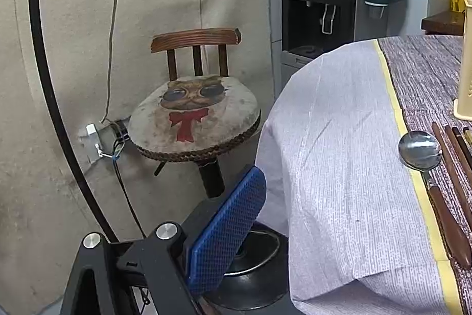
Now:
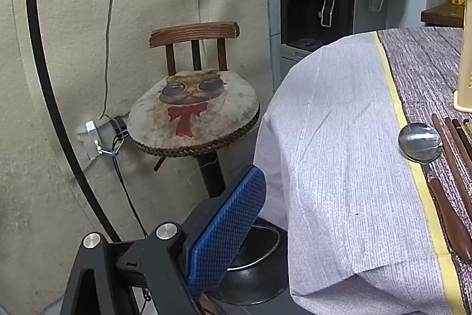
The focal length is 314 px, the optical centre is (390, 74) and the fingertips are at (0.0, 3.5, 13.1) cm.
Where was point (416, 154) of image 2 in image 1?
[416, 162]
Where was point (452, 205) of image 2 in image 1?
[452, 213]
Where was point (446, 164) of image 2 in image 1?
[446, 172]
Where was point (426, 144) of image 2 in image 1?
[426, 152]
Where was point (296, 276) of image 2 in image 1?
[296, 282]
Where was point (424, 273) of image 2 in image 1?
[424, 279]
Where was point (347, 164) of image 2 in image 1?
[348, 171]
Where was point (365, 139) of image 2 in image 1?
[366, 147]
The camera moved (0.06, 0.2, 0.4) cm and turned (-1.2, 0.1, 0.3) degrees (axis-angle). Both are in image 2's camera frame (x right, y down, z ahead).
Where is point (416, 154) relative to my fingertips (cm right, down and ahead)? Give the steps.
Match in image 1: (416, 162)
Lens distortion: small
With the camera's turn undone = (416, 162) rotated by (1.2, -0.1, -0.3) degrees = (416, 155)
Shift in y = 155 - 154 = 1 px, too small to triangulate
Depth ~ 30.1 cm
Right of the camera ~ 2.5 cm
Down from the camera ~ 7.9 cm
From the fingertips = (right, down, depth) - fingertips = (2.5, 7.9, 30.1) - (0.0, 3.5, 13.1) = (2.5, 4.4, 17.0) cm
Is that point where the fingertips would close? no
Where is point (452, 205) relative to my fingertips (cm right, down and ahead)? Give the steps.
Match in image 1: (452, 213)
Lens distortion: too large to triangulate
Depth ~ 24.8 cm
Right of the camera ~ 5.3 cm
Down from the camera ~ 11.2 cm
From the fingertips = (right, down, depth) - fingertips = (5.3, 11.2, 24.8) - (0.0, 3.5, 13.1) = (5.3, 7.7, 11.7) cm
Is that point where the fingertips would close? no
